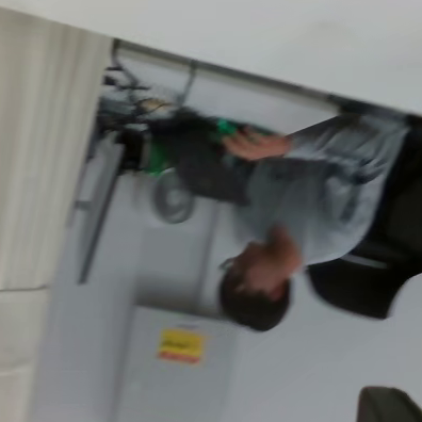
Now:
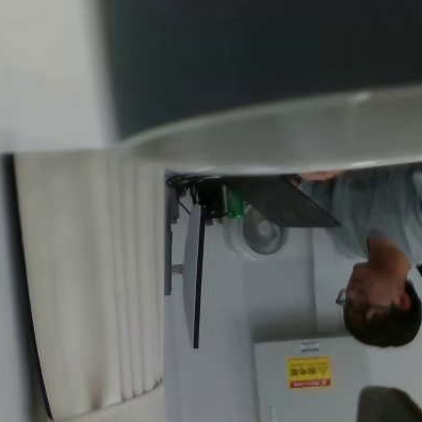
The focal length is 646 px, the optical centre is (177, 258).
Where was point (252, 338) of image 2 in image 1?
[134, 302]
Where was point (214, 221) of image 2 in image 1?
[129, 172]
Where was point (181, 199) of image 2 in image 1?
[102, 141]
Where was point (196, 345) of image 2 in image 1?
[83, 283]
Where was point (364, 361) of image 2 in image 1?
[234, 347]
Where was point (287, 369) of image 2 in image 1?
[160, 338]
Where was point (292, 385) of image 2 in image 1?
[162, 354]
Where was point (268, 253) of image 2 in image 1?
[172, 221]
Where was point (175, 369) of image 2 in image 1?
[51, 313]
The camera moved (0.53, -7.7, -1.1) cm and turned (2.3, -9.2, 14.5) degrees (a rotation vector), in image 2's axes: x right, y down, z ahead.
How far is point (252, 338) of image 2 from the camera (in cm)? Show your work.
Match in image 1: (134, 302)
Lens distortion: small
Corrected for the turn = (134, 302) rotated by (-2.3, 9.2, -14.5) degrees = (253, 324)
Disparity in y = 324 − 338 = -14 px
Pixels from centre = 324 − 258 = 66 px
Depth = (focal length × move down − pixels from centre × move ahead) / disparity = (646 × (-7.7) − 66 × (-1.1)) / (-14) = (-4974.2 − (-72.6)) / (-14) = -4901.6 / (-14) = 350.1 cm
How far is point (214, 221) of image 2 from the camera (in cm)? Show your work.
Match in image 1: (129, 172)
Lens distortion: small
Corrected for the turn = (129, 172) rotated by (-2.3, 9.2, -14.5) degrees = (215, 200)
Disparity in y = 200 − 221 = -21 px
Pixels from centre = 200 − 258 = -58 px
Depth = (focal length × move down − pixels from centre × move ahead) / disparity = (646 × (-7.7) − (-58) × (-1.1)) / (-21) = (-4974.2 − 63.8) / (-21) = -5038 / (-21) = 239.9 cm
